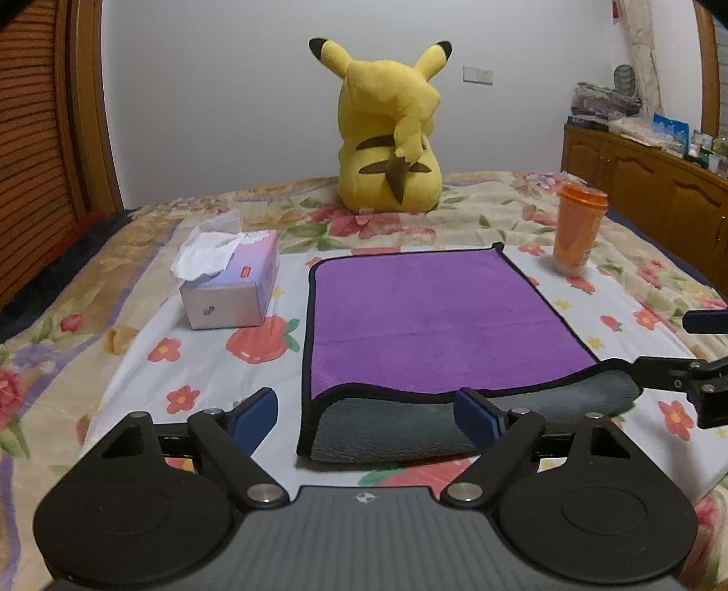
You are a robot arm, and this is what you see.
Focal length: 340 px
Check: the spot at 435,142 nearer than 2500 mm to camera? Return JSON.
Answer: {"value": true}
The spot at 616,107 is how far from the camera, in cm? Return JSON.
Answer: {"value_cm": 116.4}
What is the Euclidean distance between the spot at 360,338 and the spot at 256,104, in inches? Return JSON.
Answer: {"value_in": 61.0}
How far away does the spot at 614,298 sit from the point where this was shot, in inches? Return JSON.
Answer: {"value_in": 16.0}
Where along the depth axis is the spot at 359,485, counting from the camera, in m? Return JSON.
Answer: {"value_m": 0.211}
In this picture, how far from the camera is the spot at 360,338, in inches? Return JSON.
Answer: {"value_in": 13.3}
